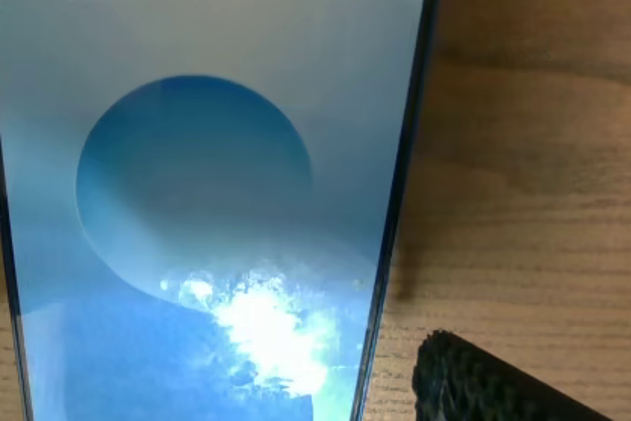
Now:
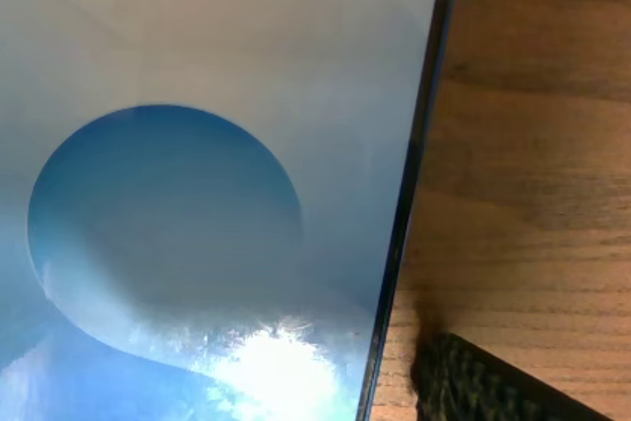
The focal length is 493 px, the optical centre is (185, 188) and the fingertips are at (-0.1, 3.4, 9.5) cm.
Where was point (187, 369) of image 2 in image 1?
[211, 314]
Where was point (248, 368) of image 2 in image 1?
[264, 314]
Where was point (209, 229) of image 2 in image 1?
[233, 185]
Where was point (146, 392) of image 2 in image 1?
[172, 336]
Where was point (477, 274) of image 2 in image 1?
[468, 234]
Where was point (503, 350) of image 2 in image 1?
[494, 307]
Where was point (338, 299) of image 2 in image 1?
[343, 249]
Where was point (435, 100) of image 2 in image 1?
[427, 75]
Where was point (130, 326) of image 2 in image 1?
[160, 273]
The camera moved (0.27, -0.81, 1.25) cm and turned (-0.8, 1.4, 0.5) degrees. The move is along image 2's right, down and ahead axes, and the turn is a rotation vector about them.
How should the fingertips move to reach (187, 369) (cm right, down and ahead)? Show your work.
In image 1: (211, 314)
Lens distortion: small
Without the rotation = (211, 314) rotated by (0.8, -1.4, -0.5) degrees = (200, 306)
Disparity in y = 306 − 369 = -63 px
Pixels from centre = 306 − 188 = 118 px
Depth = (focal length × move down − pixels from centre × move ahead) ÷ disparity = (493 × (-0.81) − 118 × 1.25) ÷ (-63) = (-399.33 − 147.5) ÷ (-63) = -546.83 ÷ (-63) = 8.7 cm
Right of the camera = (x − centre x) × depth ÷ focal length = (187 − 185) × 8.7 ÷ 493 = 0.0 cm
Down from the camera = (y − centre y) × depth ÷ focal length = (369 − 188) × 8.7 ÷ 493 = 3.2 cm
From the fingertips = (right, down, depth) − fingertips = (0.0, 3.2, 8.7) − (-0.1, 3.4, 9.5) = (0.1, -0.2, -0.8) cm
Between the fingers? yes
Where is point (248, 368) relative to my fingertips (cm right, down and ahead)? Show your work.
In image 1: (264, 314)
Lens distortion: small
Without the rotation = (264, 314) rotated by (0.8, -1.4, -0.5) degrees = (252, 306)
Disparity in y = 306 − 368 = -62 px
Pixels from centre = 306 − 188 = 118 px
Depth = (focal length × move down − pixels from centre × move ahead) ÷ disparity = (493 × (-0.81) − 118 × 1.25) ÷ (-62) = (-399.33 − 147.5) ÷ (-62) = -546.83 ÷ (-62) = 8.8 cm
Right of the camera = (x − centre x) × depth ÷ focal length = (248 − 185) × 8.8 ÷ 493 = 1.1 cm
Down from the camera = (y − centre y) × depth ÷ focal length = (368 − 188) × 8.8 ÷ 493 = 3.2 cm
From the fingertips = (right, down, depth) − fingertips = (1.1, 3.2, 8.8) − (-0.1, 3.4, 9.5) = (1.2, -0.2, -0.7) cm
Between the fingers? yes
